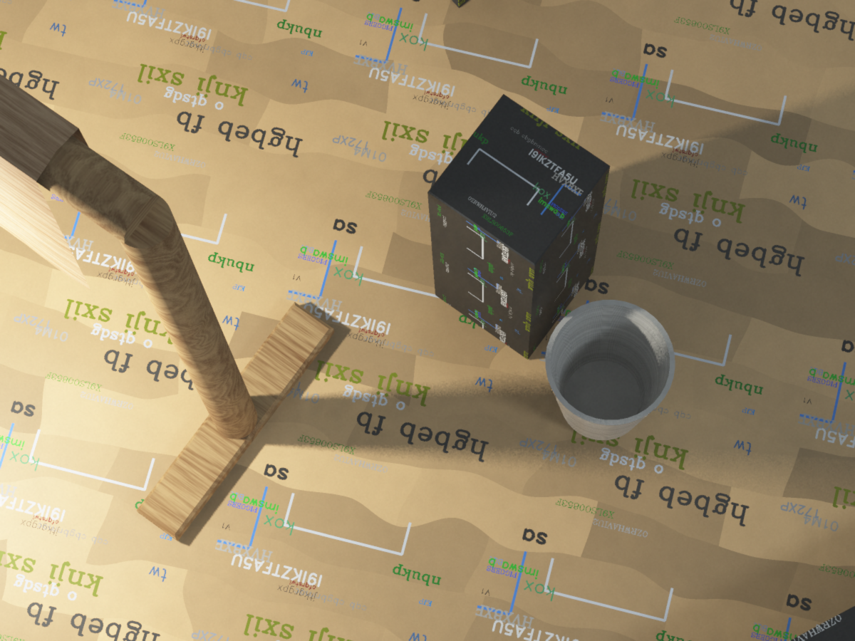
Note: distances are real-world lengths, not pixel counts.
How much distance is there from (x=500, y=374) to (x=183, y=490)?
205 mm

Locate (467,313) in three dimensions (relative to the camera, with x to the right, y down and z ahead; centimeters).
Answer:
(2.5, -0.5, 138.0)

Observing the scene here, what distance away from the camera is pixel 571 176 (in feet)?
3.952

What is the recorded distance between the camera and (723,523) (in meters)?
1.354

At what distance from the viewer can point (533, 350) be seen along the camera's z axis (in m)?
1.378

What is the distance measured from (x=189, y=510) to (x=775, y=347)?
1.218 feet

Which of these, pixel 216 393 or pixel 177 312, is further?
pixel 216 393

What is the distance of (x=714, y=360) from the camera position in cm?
138.1

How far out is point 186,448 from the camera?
1362mm

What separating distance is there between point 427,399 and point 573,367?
0.092 meters

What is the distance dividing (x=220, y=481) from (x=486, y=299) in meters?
0.198

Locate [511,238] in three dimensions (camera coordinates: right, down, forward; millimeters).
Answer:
(44, -43, 1196)

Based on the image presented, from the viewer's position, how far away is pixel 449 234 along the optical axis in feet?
4.100

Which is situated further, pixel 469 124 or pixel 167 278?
pixel 469 124

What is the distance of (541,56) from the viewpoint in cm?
143.7

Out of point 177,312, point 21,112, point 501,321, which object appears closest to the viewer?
point 21,112

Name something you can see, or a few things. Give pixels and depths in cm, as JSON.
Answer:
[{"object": "box", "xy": [516, 225], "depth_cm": 119.8}]

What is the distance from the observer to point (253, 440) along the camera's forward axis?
1372 mm
